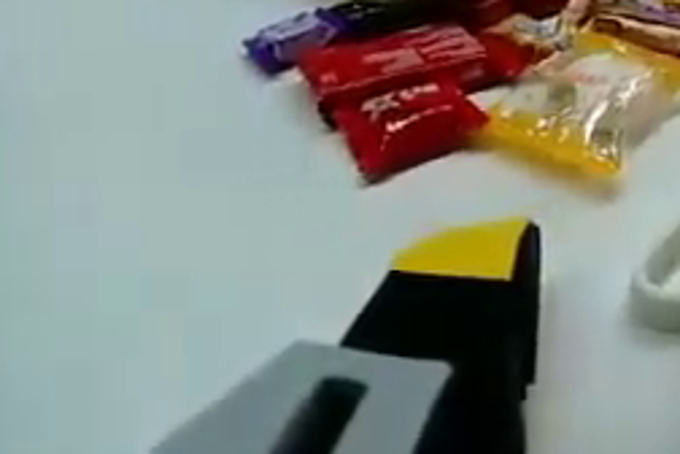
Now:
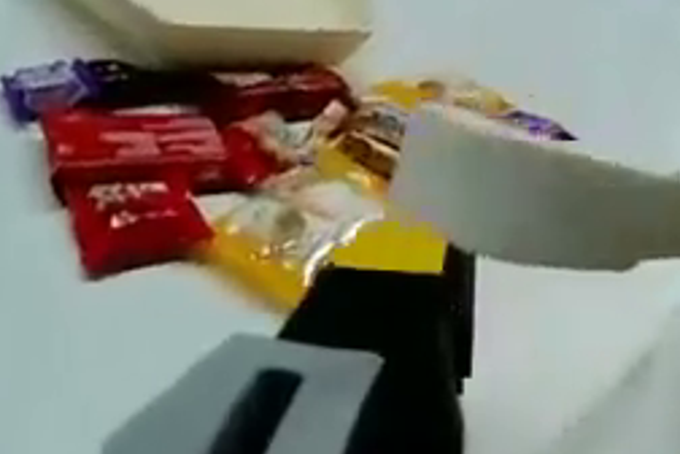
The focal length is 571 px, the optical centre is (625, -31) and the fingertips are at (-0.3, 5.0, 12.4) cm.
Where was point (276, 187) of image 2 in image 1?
[539, 72]
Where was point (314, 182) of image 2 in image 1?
[575, 59]
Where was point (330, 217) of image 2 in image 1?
[599, 81]
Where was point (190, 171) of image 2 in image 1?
[455, 72]
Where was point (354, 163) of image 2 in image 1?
[610, 37]
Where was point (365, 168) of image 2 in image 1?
[621, 40]
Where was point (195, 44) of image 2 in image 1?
out of view
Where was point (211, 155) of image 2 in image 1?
[472, 55]
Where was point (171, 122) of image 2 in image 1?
[427, 36]
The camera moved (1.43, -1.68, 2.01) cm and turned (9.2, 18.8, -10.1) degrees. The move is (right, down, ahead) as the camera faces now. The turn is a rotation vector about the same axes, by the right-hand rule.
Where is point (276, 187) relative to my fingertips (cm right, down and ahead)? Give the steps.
Same point in image 1: (539, 72)
Lens distortion: too large to triangulate
Estimated depth ≈ 15.0 cm
Right of the camera ≈ -11.3 cm
Down from the camera ≈ 7.1 cm
Offset = (right, down, depth) − fingertips = (-11.3, 7.1, 15.0) − (-0.3, 5.0, 12.4) = (-11.0, 2.1, 2.6) cm
Is that point where the fingertips would close? no
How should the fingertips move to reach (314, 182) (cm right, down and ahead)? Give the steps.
Same point in image 1: (575, 59)
Lens distortion: too large to triangulate
Estimated depth ≈ 15.8 cm
Right of the camera ≈ -10.2 cm
Down from the camera ≈ 7.0 cm
Offset = (right, down, depth) − fingertips = (-10.2, 7.0, 15.8) − (-0.3, 5.0, 12.4) = (-9.9, 2.0, 3.4) cm
Is that point where the fingertips would close? no
